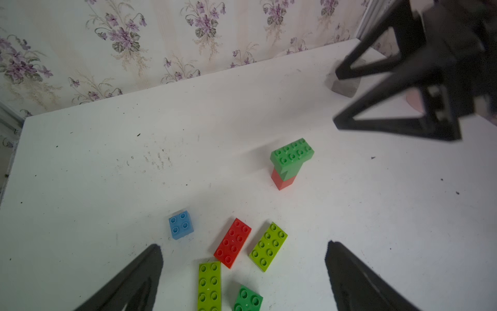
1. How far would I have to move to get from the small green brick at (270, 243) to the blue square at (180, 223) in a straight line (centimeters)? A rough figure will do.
15 cm
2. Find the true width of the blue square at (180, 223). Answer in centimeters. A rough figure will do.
3 cm
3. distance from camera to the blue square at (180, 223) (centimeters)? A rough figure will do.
29 cm
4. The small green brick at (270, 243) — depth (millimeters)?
278 mm
